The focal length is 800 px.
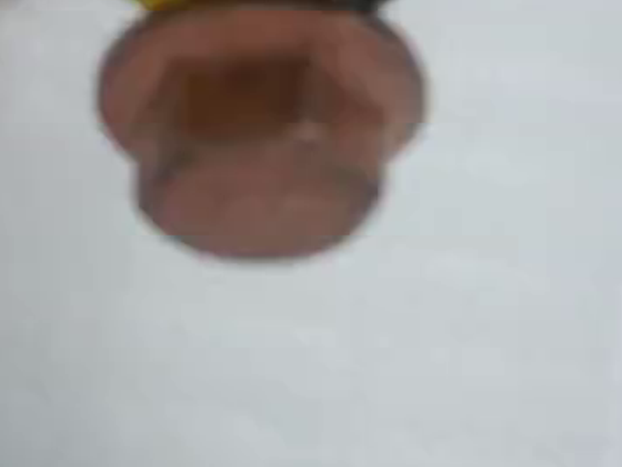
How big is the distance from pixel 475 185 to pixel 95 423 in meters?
0.128

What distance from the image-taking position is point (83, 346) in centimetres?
23.2

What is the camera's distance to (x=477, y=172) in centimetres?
21.6

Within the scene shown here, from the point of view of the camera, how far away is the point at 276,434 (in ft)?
0.754

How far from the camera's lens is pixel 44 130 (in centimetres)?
22.7

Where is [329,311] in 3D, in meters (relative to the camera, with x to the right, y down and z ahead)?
(0.005, 0.022, 0.224)

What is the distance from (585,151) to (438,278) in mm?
51

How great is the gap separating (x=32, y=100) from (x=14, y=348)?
0.238ft

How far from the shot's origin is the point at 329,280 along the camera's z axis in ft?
0.733

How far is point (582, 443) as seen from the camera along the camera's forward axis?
0.735ft

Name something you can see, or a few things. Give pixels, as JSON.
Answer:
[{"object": "bolt", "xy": [260, 134]}]

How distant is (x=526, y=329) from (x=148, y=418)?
0.356 ft

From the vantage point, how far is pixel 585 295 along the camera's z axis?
0.219 meters

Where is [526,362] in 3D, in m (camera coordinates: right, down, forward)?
(0.058, 0.034, 0.222)

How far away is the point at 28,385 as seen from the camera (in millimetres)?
235
